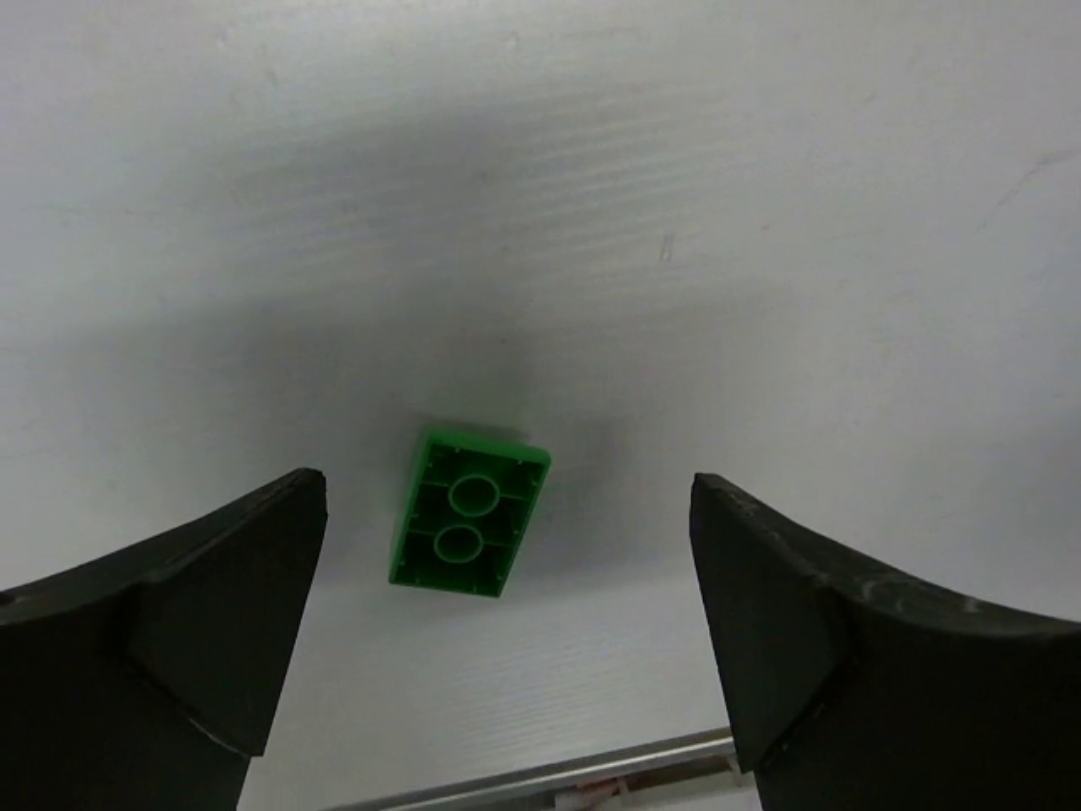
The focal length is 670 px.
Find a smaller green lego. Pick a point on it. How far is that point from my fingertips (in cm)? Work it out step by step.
Where the fingertips would meet: at (503, 486), depth ≈ 14.9 cm
Smaller green lego: at (475, 489), depth ≈ 17.4 cm
Ahead = object depth - fingertip depth = 17.4 - 14.9 = 2.5 cm
Right of the fingertips ≈ -0.8 cm
Down from the fingertips ≈ 0.4 cm
Straight-line distance = √(ahead² + right² + down²) = √(2.5² + (-0.8)² + 0.4²) = 2.7 cm
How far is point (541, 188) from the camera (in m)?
0.15
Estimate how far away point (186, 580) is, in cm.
9.1
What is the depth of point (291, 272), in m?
0.16
